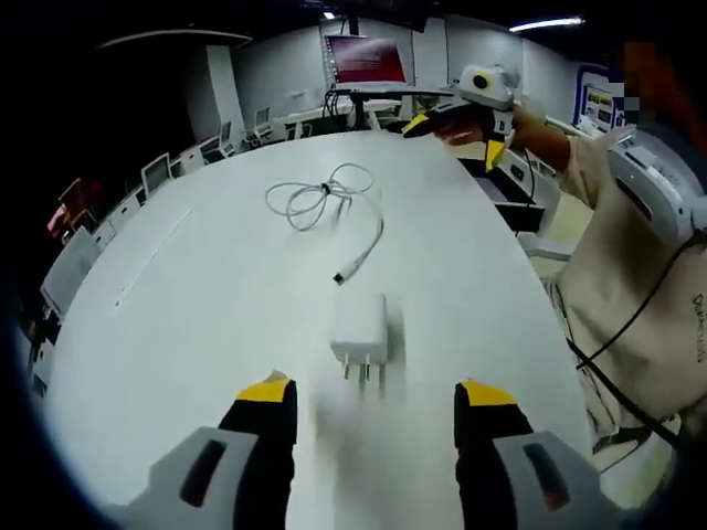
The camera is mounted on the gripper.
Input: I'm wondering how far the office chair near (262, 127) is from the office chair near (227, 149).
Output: 1.080 metres
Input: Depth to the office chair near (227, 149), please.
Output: 2.465 metres
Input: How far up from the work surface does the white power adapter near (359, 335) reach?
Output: 0.034 metres
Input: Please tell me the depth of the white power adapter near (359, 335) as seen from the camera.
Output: 0.134 metres
